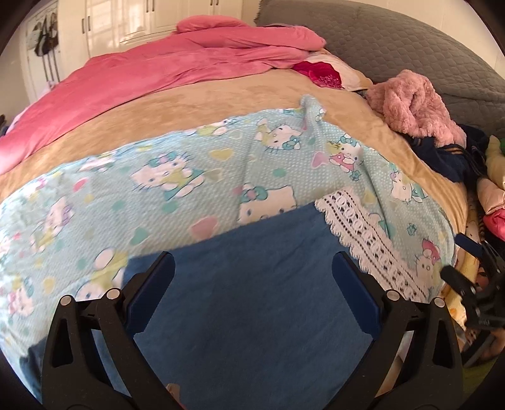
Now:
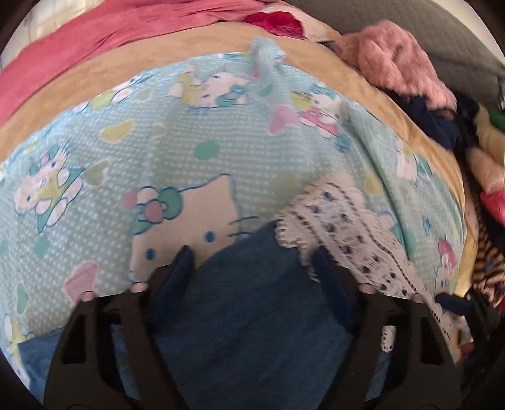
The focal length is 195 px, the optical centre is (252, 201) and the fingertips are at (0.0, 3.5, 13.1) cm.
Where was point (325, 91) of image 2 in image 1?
[350, 141]
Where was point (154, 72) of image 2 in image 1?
[239, 119]
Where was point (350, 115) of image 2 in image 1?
[363, 157]
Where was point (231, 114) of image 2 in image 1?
[291, 155]
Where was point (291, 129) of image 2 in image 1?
[324, 166]
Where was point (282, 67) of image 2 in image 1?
[321, 123]
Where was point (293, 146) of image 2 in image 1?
[324, 175]
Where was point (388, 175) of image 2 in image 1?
[381, 194]
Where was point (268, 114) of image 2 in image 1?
[312, 156]
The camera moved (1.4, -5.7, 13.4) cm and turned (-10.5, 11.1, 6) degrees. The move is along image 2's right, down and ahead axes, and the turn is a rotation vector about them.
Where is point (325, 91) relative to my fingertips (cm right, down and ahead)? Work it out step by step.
In image 1: (350, 141)
Lens distortion: too large to triangulate
Depth by eye: about 23.4 cm
Right of the camera: about 10.6 cm
Down from the camera: about -15.8 cm
From the fingertips = (right, down, depth) - fingertips = (10.6, -15.8, 23.4) - (0.0, 3.5, 13.1) = (10.6, -19.3, 10.3) cm
Between the fingers? no
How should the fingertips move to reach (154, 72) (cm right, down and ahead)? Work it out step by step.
In image 1: (239, 119)
Lens distortion: too large to triangulate
Depth by eye: about 19.5 cm
Right of the camera: about -13.2 cm
Down from the camera: about -17.4 cm
From the fingertips = (right, down, depth) - fingertips = (-13.2, -17.4, 19.5) - (0.0, 3.5, 13.1) = (-13.2, -20.9, 6.4) cm
Between the fingers? no
